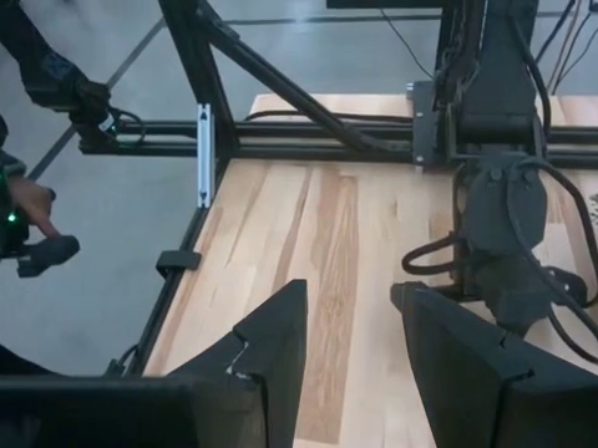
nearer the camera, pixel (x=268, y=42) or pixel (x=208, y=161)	pixel (x=208, y=161)
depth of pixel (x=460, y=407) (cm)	7.2
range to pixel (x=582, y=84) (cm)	200.1
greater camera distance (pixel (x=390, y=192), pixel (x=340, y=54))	pixel (x=340, y=54)
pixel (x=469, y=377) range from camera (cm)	6.8
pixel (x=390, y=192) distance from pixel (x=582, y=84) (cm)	204.8
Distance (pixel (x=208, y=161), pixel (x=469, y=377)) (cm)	58.8
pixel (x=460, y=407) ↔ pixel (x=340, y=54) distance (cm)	261.7
